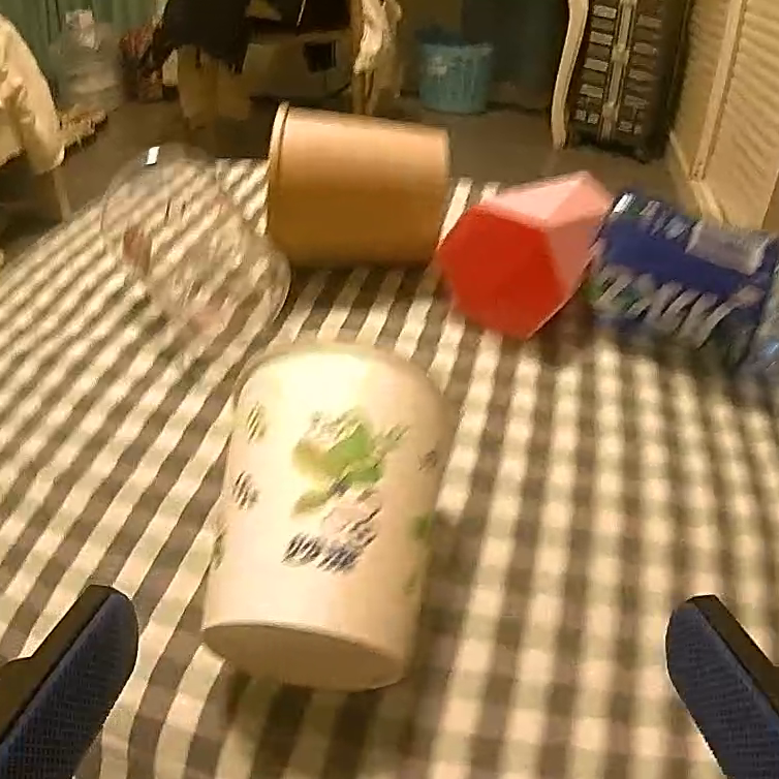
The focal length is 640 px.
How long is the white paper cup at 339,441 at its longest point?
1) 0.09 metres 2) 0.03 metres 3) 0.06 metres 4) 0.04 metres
1)
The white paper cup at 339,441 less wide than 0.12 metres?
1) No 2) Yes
2)
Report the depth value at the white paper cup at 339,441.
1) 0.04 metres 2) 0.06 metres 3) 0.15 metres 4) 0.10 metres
3)
